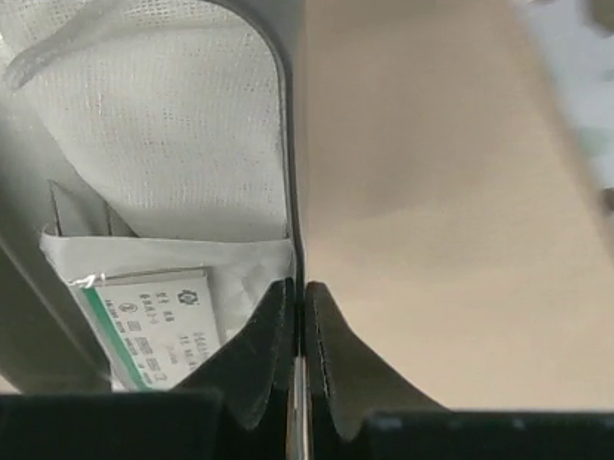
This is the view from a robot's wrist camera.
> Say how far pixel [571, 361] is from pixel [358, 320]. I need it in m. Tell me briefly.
0.108 metres
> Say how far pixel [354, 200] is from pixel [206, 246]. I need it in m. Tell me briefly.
0.115 metres
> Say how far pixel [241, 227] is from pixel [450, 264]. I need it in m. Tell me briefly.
0.140 metres
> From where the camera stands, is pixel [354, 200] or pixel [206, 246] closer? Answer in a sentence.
I'd say pixel [206, 246].
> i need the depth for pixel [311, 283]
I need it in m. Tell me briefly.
Around 0.144 metres.
